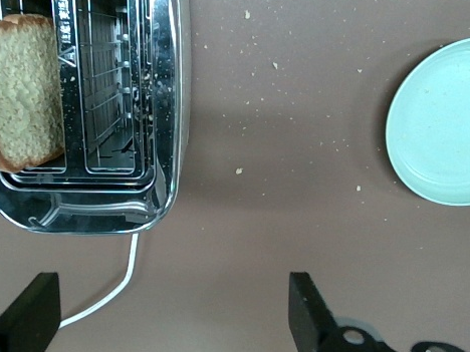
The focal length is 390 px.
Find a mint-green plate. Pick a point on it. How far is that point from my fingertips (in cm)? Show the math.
Where the fingertips would meet: at (175, 280), depth ≈ 16.4 cm
Mint-green plate: at (452, 121), depth ≈ 45.8 cm
Ahead = object depth - fingertip depth = 45.8 - 16.4 = 29.4 cm
Right of the fingertips ≈ 31.0 cm
Down from the fingertips ≈ -7.7 cm
Straight-line distance = √(ahead² + right² + down²) = √(29.4² + 31.0² + (-7.7)²) = 43.4 cm
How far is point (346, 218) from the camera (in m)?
0.494
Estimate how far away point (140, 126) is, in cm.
28.1
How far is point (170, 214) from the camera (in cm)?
49.6
